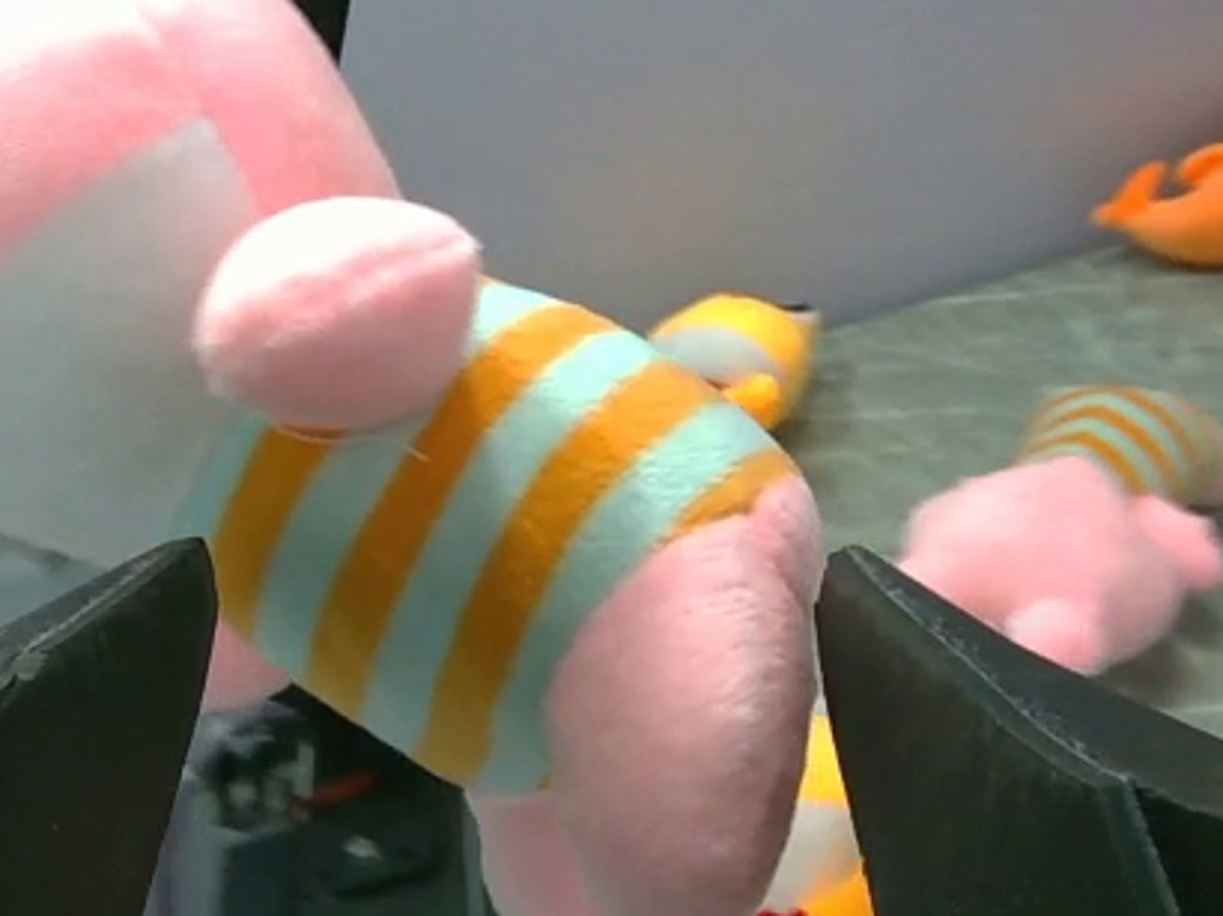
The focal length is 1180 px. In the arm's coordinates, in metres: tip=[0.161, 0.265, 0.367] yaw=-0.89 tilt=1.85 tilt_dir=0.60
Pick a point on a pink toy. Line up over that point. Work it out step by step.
Pink toy: at (147, 302)
Spot straight below the gripper: (508, 568)
Gap right in the image ≈ -0.033 m
Gap up in the image ≈ 0.010 m
Image right, in the arm's axes = (cos(yaw), sin(yaw)) = (cos(-0.89), sin(-0.89)) = (0.629, -0.777)
Image up, in the arm's axes = (-sin(yaw), cos(yaw)) = (0.777, 0.629)
Move = gap right × image right + gap up × image up = -0.033 × (0.629, -0.777) + 0.010 × (0.777, 0.629) = (-0.013, 0.032) m
Target = tip + move = (0.161, 0.265) + (-0.013, 0.032) = (0.148, 0.297) m
Length of the move = √((-0.013)² + 0.032²) = 0.035 m
Lined up to begin with (within 0.02 m)? 0.035 ≥ 0.02, so no
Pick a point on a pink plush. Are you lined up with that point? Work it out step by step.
Pink plush: at (1081, 565)
Spot straight below the gripper: (508, 568)
Gap right in the image ≈ 0.162 m
Gap up in the image ≈ 0.264 m
Image right, in the arm's axes = (cos(yaw), sin(yaw)) = (cos(-0.89), sin(-0.89)) = (0.629, -0.777)
Image up, in the arm's axes = (-sin(yaw), cos(yaw)) = (0.777, 0.629)
Move = gap right × image right + gap up × image up = 0.162 × (0.629, -0.777) + 0.264 × (0.777, 0.629) = (0.307, 0.040) m
Target = tip + move = (0.161, 0.265) + (0.307, 0.040) = (0.468, 0.305) m
Length of the move = √(0.307² + 0.040²) = 0.310 m
Lined up (within 0.02 m)? 0.310 ≥ 0.02, so no
